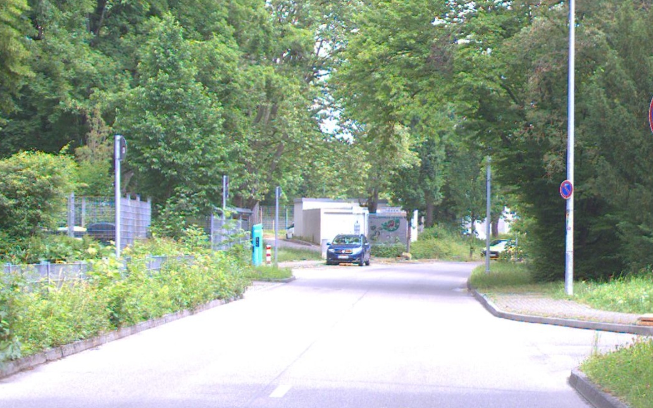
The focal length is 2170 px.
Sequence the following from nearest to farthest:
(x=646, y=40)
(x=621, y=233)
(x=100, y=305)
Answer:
1. (x=100, y=305)
2. (x=646, y=40)
3. (x=621, y=233)

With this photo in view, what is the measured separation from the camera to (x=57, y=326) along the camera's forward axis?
23468 millimetres

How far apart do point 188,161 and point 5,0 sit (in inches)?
1217

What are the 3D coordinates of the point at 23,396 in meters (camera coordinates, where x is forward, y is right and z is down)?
(18.68, -2.60, 1.64)

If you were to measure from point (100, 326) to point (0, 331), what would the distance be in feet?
19.6

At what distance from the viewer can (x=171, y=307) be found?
32.4 metres

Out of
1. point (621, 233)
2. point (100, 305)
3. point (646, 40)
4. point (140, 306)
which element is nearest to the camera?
point (100, 305)

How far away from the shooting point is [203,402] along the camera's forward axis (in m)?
18.3

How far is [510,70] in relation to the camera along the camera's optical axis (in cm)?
6003

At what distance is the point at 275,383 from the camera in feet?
68.0

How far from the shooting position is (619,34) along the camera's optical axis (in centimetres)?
5614

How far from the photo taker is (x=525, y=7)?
6467 cm

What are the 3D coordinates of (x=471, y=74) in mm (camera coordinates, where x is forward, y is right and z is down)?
(62080, 4166, -3667)

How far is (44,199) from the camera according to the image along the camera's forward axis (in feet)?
202

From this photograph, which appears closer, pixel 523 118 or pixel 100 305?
pixel 100 305

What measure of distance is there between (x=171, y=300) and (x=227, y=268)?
8453 millimetres

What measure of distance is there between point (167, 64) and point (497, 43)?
1705cm

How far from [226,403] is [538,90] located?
140 feet

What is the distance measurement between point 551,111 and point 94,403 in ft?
140

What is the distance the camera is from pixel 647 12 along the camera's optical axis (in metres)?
53.5

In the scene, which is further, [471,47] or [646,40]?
[471,47]

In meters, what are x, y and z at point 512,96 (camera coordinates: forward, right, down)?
(64.92, 5.57, -3.21)

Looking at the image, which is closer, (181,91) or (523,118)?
(523,118)
